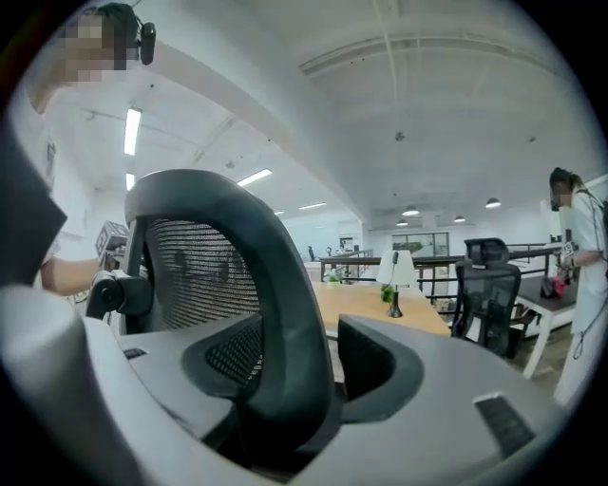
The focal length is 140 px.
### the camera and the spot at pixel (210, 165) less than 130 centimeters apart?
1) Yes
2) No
2

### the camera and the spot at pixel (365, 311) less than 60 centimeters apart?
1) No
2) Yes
1

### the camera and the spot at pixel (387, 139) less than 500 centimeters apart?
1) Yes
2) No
1

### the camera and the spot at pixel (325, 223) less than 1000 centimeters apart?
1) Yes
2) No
1

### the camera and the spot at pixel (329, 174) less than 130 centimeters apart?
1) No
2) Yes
1

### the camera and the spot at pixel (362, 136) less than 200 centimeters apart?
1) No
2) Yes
1

